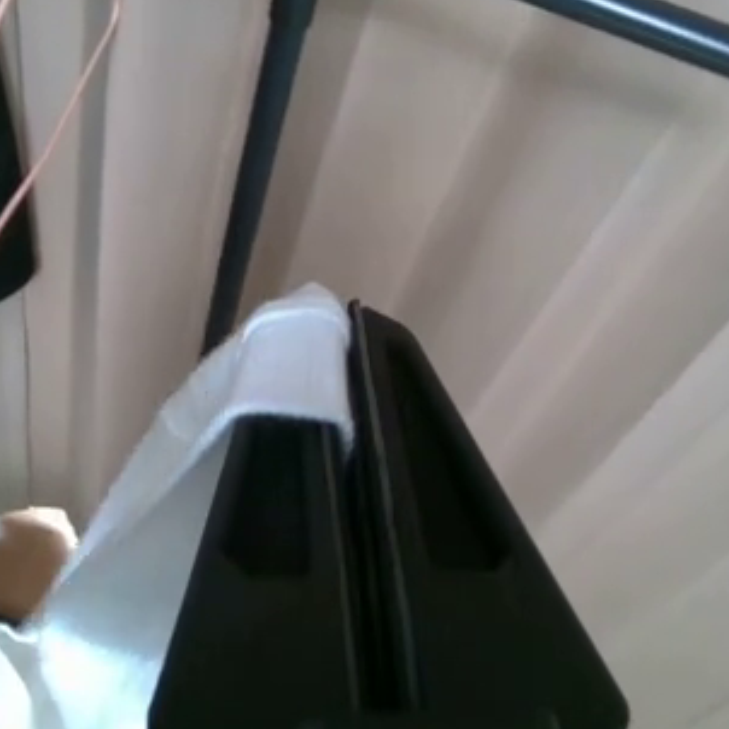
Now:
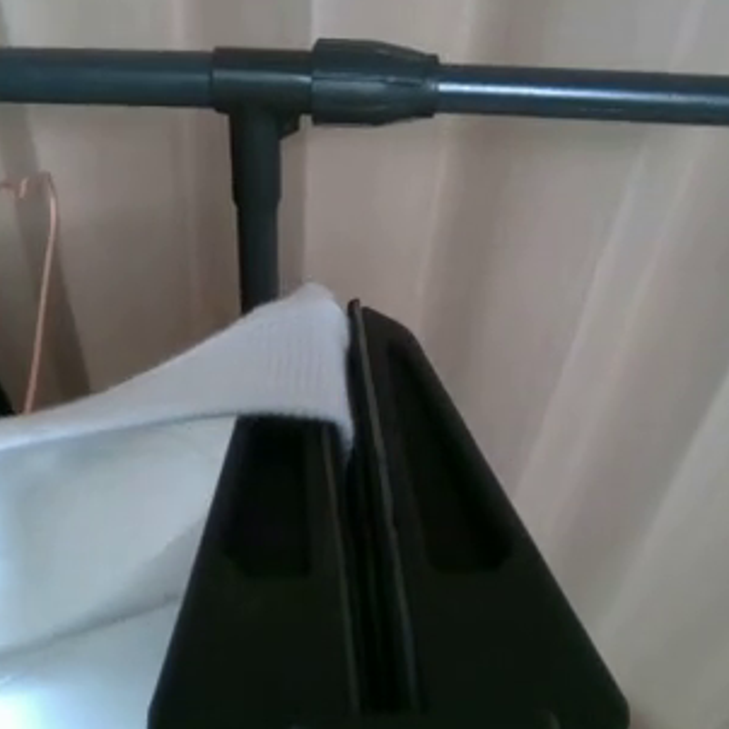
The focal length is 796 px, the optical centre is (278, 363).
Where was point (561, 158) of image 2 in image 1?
[599, 111]
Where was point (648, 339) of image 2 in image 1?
[626, 318]
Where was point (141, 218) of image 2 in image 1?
[197, 49]
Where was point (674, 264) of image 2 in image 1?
[672, 252]
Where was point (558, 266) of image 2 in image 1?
[564, 218]
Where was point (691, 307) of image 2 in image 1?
[674, 299]
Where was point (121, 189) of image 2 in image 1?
[187, 13]
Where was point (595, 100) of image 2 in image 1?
[607, 9]
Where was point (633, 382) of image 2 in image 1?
[600, 356]
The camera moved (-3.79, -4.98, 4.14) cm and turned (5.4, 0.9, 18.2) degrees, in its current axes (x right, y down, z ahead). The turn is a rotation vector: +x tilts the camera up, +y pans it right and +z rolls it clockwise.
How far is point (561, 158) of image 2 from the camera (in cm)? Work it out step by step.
Match in image 1: (599, 111)
Lens distortion: small
Without the rotation = (599, 111) rotated by (-5.4, -0.9, -18.2) degrees = (496, 110)
Disparity in x = 496 - 561 = -65 px
Pixels from centre = 496 - 278 = 218 px
Depth = (focal length * move right - pixels from centre * move ahead) / disparity = (796 * (-3.79) - 218 * 4.14) / (-65) = (-3016.84 - 902.52) / (-65) = -3919.36 / (-65) = 60.3 cm
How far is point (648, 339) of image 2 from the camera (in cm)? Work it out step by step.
Match in image 1: (626, 318)
Lens distortion: small
Without the rotation = (626, 318) rotated by (-5.4, -0.9, -18.2) degrees = (590, 289)
Disparity in x = 590 - 648 = -58 px
Pixels from centre = 590 - 278 = 312 px
Depth = (focal length * move right - pixels from centre * move ahead) / disparity = (796 * (-3.79) - 312 * 4.14) / (-58) = (-3016.84 - 1291.68) / (-58) = -4308.52 / (-58) = 74.3 cm
